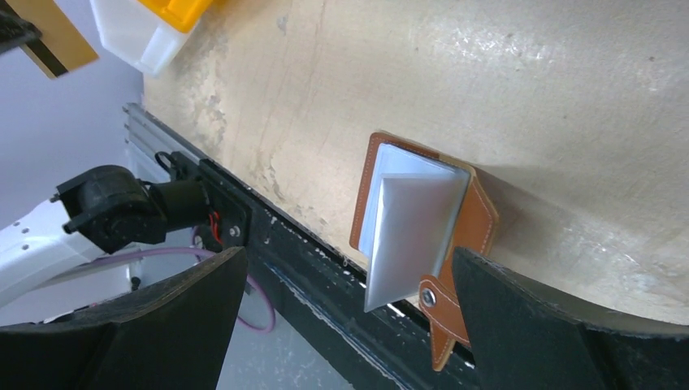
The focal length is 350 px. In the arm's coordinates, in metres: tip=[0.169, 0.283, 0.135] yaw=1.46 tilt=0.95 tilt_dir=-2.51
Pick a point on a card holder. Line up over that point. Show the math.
Card holder: at (477, 217)
Spot straight below the gripper: (464, 219)
Gap right in the image ≈ 0.011 m
Gap up in the image ≈ 0.004 m
Image right, in the arm's axes = (cos(yaw), sin(yaw)) = (cos(1.46), sin(1.46)) = (0.111, 0.994)
Image up, in the arm's axes = (-sin(yaw), cos(yaw)) = (-0.994, 0.111)
Move = gap right * image right + gap up * image up = 0.011 * (0.111, 0.994) + 0.004 * (-0.994, 0.111) = (-0.003, 0.011) m
Goal = tip + move = (0.169, 0.283) + (-0.003, 0.011) = (0.166, 0.294) m
Distance to move = sqrt((-0.003)^2 + 0.011^2) = 0.011 m
Lined up to begin with (within 0.02 m)? 0.011 < 0.02, so yes
